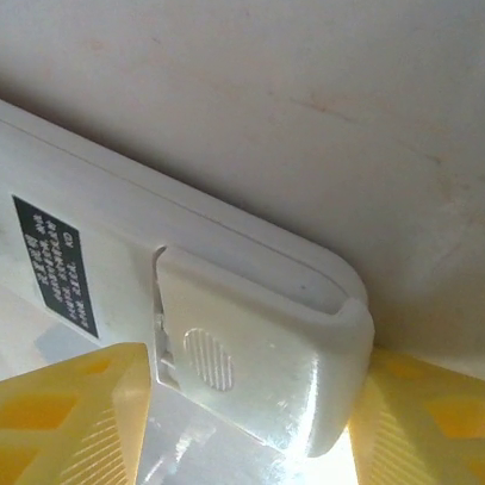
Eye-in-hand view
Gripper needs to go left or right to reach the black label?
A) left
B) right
A
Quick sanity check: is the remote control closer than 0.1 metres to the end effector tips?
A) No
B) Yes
B
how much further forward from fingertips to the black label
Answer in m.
0.013 metres
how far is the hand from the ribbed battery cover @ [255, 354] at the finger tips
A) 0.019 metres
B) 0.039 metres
A
